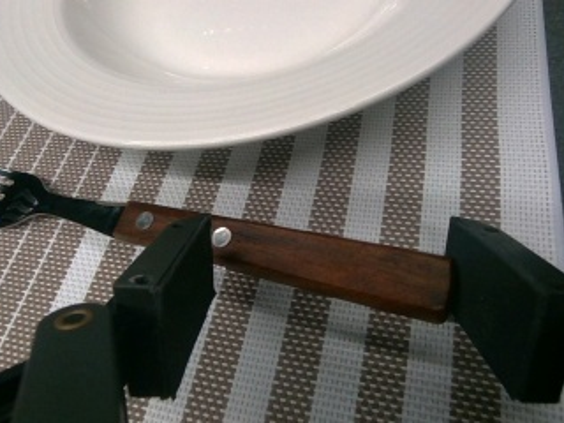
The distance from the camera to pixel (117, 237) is 4.9 inches.
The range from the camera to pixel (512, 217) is 4.4 inches.
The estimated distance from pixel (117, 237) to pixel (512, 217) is 4.9 inches.
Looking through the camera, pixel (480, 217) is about 4.5 inches away.
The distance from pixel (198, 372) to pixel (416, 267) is 2.7 inches.
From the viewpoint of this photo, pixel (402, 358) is 4.0 inches away.
